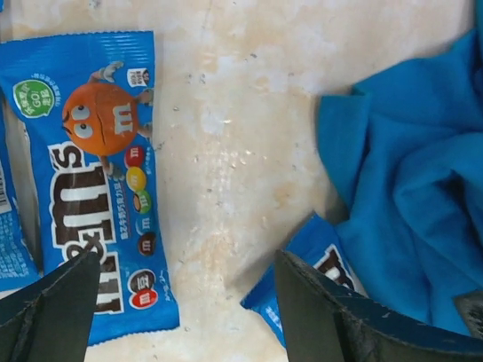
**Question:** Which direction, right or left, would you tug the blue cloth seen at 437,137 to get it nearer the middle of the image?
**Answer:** Left

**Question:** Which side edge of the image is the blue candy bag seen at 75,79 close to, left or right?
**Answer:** Left

